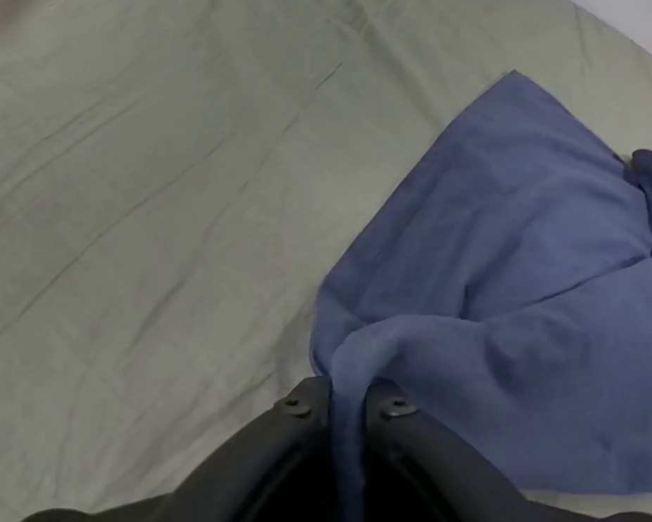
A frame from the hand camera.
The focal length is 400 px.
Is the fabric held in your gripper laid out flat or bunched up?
It is bunched up and creased where the gripper holds it.
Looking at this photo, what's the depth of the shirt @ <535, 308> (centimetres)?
about 20.9 cm
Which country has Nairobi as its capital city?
Kenya.
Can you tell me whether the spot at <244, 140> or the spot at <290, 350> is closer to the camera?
the spot at <290, 350>
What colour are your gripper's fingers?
Black or very dark grey.
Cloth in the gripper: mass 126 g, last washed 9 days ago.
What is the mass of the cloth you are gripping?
The cloth has a mass of 126 g.
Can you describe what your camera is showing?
Two dark gripper fingers are pinching a crumpled piece of blue-purple fabric that lies on a wrinkled, pale greenish-grey cloth surface.
